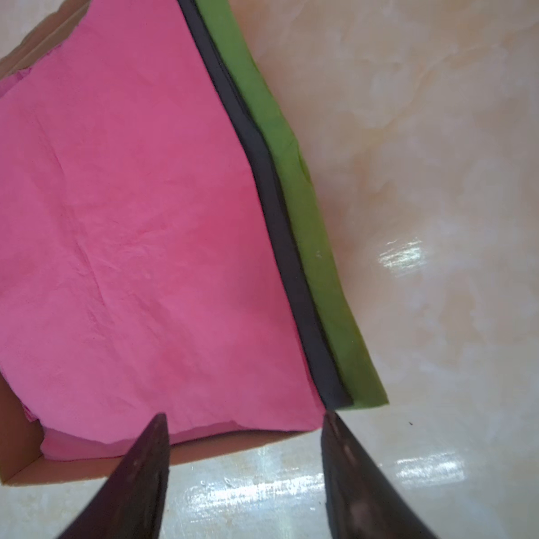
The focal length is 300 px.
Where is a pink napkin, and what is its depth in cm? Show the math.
Location: (91, 163)
Edge pixels: (49, 53), (181, 441)
Span in pixels = √((181 − 49)² + (441 − 53)²) = 410 px
True span ≈ 18.9 cm
Distance from the camera = focal length × true span / span in pixels = 300 × 18.9 / 410 = 13.8 cm
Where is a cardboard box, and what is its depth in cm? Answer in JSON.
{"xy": [13, 436], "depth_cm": 18.3}
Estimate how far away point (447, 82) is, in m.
0.14
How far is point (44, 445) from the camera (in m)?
0.18
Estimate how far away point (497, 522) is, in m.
0.15
